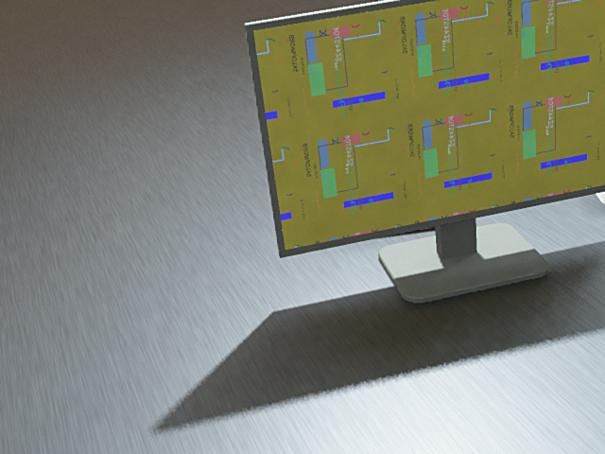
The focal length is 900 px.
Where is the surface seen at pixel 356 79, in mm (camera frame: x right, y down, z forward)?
(71, -192, 1172)

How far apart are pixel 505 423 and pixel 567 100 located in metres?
0.49

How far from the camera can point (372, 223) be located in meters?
1.26

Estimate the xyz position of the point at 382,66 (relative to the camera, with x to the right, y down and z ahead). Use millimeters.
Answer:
(104, -209, 1171)

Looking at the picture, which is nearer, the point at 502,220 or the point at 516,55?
the point at 516,55

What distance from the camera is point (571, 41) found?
1.21m

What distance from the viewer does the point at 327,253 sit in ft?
4.62

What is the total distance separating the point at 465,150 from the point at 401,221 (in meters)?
0.13

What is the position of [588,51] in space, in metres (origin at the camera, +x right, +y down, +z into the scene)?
(0.392, -0.240, 1.222)

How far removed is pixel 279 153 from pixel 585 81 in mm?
440

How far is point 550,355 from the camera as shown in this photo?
1.10 meters

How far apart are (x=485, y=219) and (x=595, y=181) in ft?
0.65

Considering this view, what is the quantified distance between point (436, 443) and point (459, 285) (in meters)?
0.32

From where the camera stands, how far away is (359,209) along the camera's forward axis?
125.1 centimetres

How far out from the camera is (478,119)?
4.038 feet

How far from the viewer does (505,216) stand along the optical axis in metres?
1.45

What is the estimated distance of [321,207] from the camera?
48.75 inches

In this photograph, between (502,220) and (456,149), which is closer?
(456,149)

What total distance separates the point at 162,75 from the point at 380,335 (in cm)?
145.4

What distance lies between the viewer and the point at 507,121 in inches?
48.85
